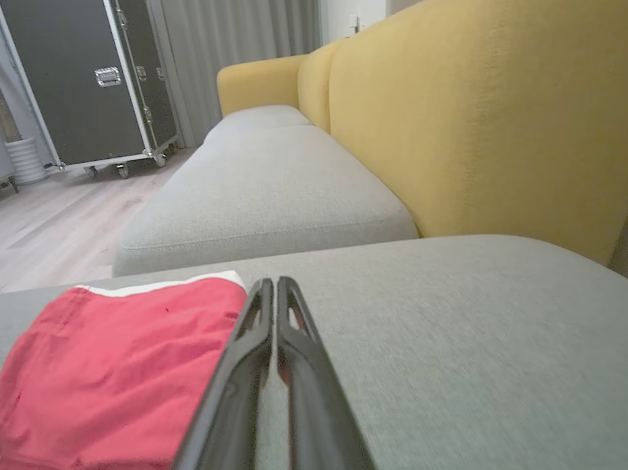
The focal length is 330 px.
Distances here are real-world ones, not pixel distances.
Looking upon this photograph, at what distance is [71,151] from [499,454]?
2897mm

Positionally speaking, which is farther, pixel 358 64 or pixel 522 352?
pixel 358 64

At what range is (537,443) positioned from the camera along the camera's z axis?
0.181 meters

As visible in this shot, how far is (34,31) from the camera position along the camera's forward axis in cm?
193.7

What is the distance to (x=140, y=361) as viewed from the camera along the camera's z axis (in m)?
0.186

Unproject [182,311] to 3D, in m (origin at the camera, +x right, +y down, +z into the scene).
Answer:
(-0.096, 0.056, 0.231)

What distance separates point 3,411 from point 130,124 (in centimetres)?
254.4

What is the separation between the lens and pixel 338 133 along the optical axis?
4.332 ft

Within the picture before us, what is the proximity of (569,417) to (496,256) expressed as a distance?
0.208m

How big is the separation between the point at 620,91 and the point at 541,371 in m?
0.453

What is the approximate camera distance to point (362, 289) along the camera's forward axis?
317 millimetres

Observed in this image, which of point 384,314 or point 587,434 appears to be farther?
point 384,314

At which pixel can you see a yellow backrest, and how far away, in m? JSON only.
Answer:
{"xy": [486, 113], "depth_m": 0.491}

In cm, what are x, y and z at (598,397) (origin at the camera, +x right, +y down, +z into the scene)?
(17.1, 9.8, 20.8)

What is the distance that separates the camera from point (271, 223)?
1.869 feet

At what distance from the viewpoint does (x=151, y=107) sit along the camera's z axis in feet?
8.217

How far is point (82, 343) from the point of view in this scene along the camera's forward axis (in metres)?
0.202

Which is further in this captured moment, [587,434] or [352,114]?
[352,114]
